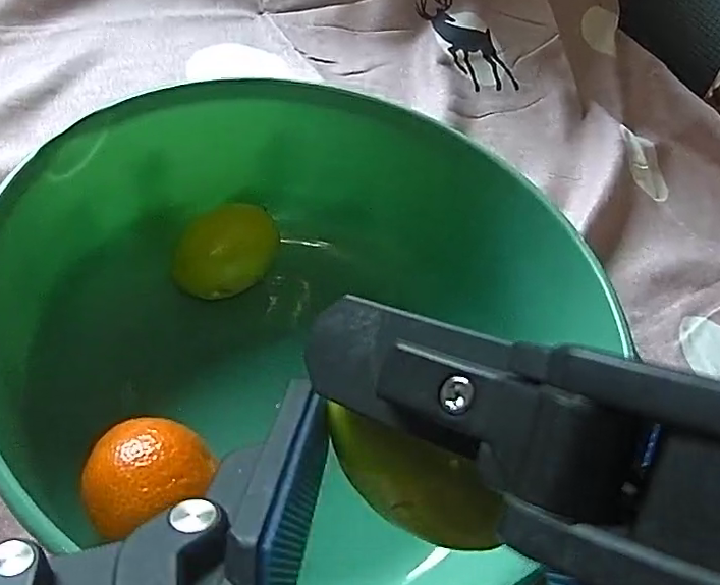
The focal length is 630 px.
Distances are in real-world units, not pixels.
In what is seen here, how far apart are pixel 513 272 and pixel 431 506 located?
0.473 feet

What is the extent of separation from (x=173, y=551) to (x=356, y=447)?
1.68 inches

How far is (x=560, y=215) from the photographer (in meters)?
0.22

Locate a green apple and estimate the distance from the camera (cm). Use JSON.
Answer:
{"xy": [420, 492], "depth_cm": 10.8}

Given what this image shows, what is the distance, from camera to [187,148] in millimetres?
232

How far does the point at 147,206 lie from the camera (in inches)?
9.28

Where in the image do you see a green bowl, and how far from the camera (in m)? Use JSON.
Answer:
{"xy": [44, 230], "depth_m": 0.188}

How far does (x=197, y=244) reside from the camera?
0.24 metres

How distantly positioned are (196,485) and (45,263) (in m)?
0.09

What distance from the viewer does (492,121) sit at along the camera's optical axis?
41.7cm

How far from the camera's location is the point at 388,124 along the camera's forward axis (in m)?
0.24

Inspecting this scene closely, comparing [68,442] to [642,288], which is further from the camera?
[642,288]

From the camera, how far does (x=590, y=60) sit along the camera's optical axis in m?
0.51

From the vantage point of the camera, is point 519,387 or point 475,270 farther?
point 475,270

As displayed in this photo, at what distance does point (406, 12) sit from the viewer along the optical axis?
0.45 m

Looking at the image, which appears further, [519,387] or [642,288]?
[642,288]

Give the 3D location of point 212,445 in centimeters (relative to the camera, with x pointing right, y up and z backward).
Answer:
(-5.2, -5.4, -21.0)

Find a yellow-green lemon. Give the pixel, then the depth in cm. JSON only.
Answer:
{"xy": [223, 252], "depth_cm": 23.8}

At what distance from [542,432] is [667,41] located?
0.62 metres

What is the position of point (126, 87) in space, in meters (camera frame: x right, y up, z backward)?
(-0.135, 0.113, -0.325)
